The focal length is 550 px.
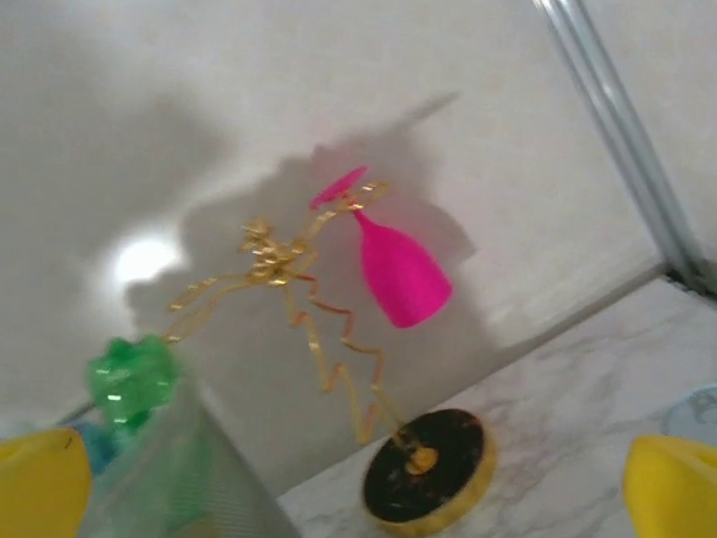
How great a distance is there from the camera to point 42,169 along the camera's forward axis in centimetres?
59.3

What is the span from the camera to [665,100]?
1.729 ft

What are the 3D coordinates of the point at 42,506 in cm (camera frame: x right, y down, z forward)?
(-4.8, 3.6, 8.2)

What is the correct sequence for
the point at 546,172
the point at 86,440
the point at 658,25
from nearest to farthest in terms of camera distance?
1. the point at 86,440
2. the point at 658,25
3. the point at 546,172

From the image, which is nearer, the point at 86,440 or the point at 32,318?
the point at 86,440

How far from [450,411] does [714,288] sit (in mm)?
337

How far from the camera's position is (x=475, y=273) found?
0.67m

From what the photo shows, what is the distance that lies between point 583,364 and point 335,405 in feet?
1.01

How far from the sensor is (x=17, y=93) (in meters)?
0.56

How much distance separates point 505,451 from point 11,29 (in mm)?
668

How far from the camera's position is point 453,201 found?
0.64m

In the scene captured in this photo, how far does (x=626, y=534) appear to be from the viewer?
1.376 feet

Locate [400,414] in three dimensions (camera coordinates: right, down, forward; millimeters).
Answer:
(56, 192, 727)

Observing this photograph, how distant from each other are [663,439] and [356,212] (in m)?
0.51

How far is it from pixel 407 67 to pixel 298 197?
189mm

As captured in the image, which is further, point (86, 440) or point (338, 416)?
point (338, 416)

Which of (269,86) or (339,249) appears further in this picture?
(339,249)

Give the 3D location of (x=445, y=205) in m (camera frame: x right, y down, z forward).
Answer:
(0.102, -0.075, 0.644)

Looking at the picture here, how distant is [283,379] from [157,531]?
1.289 ft

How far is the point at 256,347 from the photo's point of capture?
682 millimetres

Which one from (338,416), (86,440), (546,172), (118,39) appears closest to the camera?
(86,440)

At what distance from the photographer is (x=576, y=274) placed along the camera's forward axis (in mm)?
683

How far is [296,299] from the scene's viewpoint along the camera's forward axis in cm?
66.5
